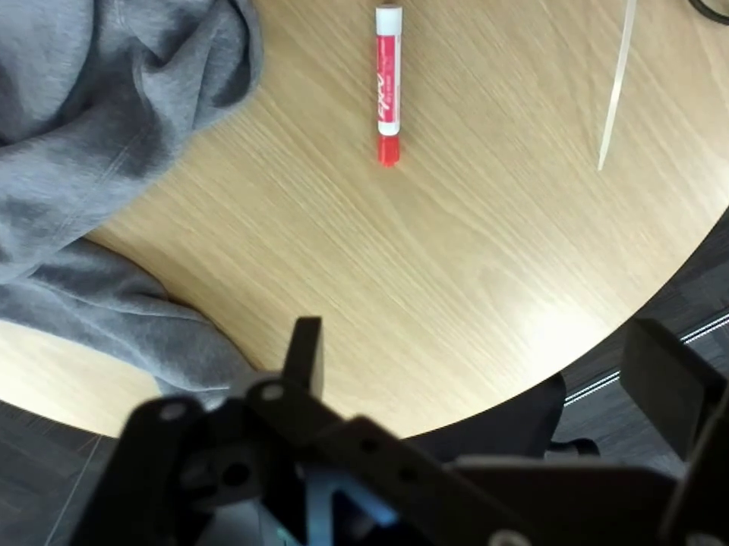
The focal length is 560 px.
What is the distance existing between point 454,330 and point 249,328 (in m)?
0.208

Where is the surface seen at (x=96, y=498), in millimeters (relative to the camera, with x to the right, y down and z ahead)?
(-41, 35, 85)

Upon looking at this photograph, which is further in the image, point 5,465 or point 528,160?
point 5,465

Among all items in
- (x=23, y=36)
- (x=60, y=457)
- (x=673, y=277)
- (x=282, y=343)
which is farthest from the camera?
(x=60, y=457)

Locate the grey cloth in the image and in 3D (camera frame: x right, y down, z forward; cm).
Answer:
(29, 174), at (-22.8, -6.7, 38.0)

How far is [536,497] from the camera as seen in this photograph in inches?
3.48

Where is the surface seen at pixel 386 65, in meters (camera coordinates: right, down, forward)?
(0.016, -0.151, 0.404)

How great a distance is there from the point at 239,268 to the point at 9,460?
1.744 meters

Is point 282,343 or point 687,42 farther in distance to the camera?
point 282,343

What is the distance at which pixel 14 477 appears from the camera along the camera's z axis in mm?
1840

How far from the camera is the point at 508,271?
1.725 feet

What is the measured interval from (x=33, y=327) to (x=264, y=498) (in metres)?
0.524

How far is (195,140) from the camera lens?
1.490ft

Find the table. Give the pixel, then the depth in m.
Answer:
[468, 250], 0.513 m

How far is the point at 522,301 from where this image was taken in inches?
21.46

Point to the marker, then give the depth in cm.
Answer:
(389, 84), 41.2 cm

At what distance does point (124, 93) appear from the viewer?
1.298ft

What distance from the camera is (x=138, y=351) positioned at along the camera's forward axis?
1.733 ft

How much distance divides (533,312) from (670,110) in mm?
215

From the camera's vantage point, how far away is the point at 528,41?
412 mm
